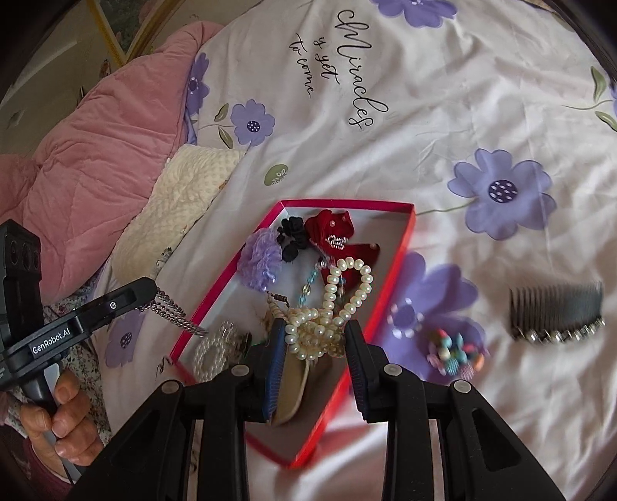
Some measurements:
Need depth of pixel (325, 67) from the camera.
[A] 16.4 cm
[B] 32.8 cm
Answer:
[B]
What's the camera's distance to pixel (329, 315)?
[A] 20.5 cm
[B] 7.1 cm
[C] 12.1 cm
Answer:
[C]
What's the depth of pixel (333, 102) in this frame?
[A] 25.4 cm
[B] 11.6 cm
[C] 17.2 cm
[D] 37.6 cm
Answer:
[D]
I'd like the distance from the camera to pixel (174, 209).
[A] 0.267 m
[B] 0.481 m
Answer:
[B]
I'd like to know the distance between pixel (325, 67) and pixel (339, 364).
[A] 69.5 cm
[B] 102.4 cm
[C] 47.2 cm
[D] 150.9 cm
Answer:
[C]
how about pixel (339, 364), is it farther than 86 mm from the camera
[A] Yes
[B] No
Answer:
[A]
